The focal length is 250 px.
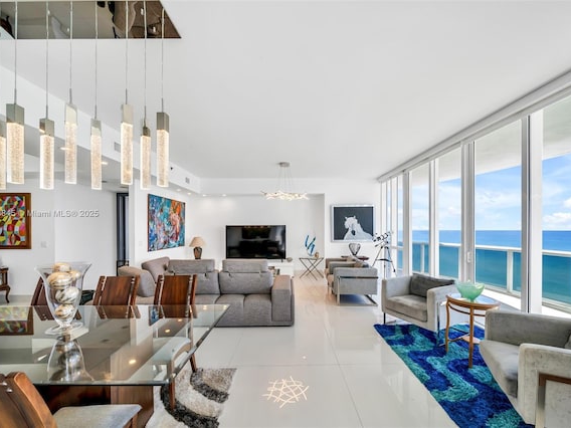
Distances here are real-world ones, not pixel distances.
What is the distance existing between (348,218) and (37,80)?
6463 mm

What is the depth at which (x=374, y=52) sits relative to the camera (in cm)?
191

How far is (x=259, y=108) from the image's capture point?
2.87 m

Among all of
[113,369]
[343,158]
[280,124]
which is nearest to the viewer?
[113,369]

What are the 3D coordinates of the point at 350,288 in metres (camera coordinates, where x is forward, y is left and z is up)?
(4.65, -1.22, -1.39)

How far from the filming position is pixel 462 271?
368 cm

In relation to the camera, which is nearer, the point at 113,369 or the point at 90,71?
the point at 113,369

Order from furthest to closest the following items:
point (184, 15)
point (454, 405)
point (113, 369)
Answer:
point (454, 405), point (184, 15), point (113, 369)

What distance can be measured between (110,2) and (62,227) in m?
5.31

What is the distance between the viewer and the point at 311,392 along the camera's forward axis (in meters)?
2.19

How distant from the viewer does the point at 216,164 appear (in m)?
5.58

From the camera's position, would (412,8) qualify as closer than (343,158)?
Yes

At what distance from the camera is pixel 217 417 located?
6.30 ft

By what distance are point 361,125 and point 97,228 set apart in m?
6.23

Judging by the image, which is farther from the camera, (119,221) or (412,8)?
(119,221)

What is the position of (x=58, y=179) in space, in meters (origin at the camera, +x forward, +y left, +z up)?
(5.00, 4.40, 0.68)

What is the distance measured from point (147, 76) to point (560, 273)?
6.36 metres

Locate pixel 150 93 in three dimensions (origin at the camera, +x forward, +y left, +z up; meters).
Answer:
(2.56, 1.35, 1.21)

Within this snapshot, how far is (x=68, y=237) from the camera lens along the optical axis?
5.39 m

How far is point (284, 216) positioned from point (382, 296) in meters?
4.54

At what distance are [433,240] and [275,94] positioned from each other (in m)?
3.96

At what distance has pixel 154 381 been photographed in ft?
3.97

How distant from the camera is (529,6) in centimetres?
151
